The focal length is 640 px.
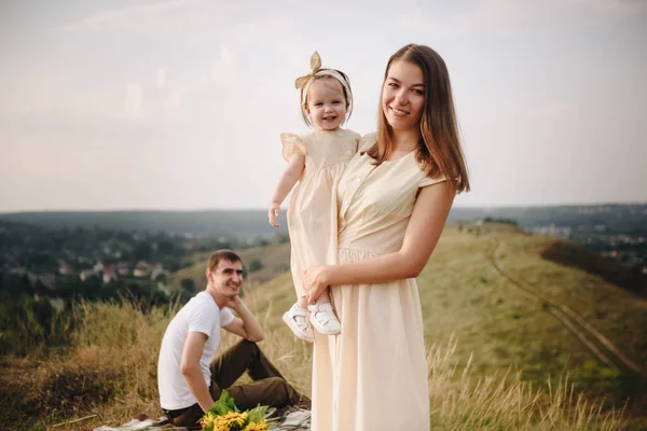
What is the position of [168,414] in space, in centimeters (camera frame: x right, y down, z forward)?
(-96, 124, 395)

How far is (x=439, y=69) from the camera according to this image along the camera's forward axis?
202 centimetres

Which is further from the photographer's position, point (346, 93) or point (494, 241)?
point (494, 241)

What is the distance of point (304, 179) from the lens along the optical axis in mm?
2396

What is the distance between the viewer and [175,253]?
10812mm

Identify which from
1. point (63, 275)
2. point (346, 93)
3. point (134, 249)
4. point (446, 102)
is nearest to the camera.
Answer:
point (446, 102)

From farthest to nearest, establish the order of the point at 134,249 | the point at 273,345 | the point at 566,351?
the point at 134,249, the point at 566,351, the point at 273,345

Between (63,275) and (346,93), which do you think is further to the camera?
(63,275)

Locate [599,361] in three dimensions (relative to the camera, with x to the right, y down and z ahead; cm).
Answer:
(320, 169, 737)

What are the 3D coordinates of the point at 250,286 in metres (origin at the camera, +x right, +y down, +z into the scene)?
(-0.83, 0.80, 7.23)

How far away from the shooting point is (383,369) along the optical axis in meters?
2.02

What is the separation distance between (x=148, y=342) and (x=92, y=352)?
0.54m

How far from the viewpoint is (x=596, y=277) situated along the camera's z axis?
27.8ft

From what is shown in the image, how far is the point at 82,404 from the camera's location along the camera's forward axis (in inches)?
199

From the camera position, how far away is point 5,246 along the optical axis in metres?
10.2

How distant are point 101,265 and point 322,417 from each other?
8.40 meters

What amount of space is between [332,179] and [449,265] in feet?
22.3

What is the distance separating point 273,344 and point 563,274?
4.33m

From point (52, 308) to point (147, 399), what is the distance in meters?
3.00

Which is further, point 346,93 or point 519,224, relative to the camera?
point 519,224

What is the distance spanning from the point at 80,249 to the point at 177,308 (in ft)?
15.4

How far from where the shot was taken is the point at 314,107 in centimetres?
256

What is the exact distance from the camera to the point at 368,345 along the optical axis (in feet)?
6.61
